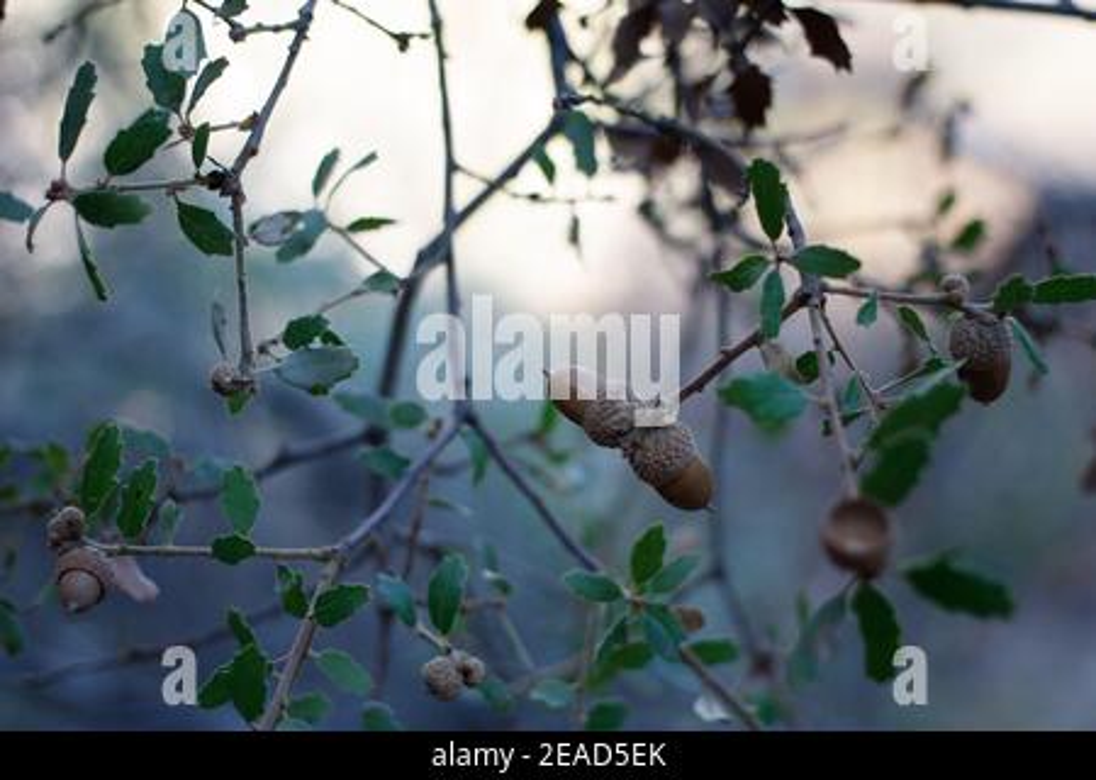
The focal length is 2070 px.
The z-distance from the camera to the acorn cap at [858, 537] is 40.1 centimeters.
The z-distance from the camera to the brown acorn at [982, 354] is 47.8 centimeters.
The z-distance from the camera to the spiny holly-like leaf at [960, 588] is 40.3 centimeters.
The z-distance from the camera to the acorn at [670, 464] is 47.3 centimeters.
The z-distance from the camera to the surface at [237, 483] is 54.3 centimeters.
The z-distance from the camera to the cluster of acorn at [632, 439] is 47.6 centimeters.
